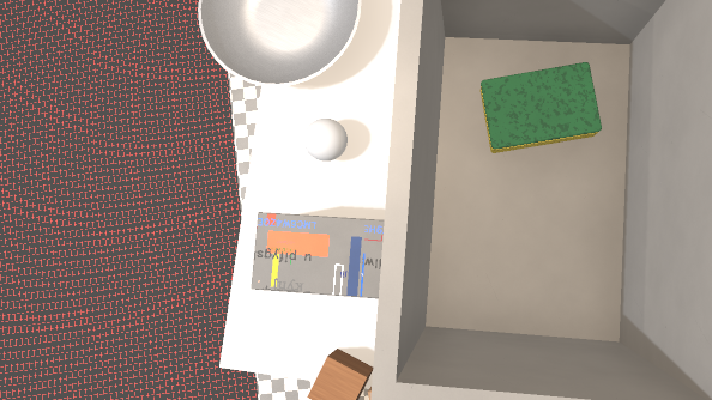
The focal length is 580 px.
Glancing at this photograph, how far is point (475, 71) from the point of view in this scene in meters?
0.541

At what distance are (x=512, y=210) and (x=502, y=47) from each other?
0.156m

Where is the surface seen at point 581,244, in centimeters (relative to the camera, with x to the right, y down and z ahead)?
(20.5, 4.1, 51.1)

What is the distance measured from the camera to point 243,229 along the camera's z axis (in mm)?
576

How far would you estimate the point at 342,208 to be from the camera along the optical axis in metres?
0.559

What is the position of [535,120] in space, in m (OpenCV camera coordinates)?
(0.158, -0.070, 0.498)

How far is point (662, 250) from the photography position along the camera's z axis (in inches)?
15.61

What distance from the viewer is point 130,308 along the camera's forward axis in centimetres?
125.5

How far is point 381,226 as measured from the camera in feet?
1.552

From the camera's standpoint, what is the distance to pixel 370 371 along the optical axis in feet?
1.725

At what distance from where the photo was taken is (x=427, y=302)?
0.534 m

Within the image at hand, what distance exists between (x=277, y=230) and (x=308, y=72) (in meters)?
0.160
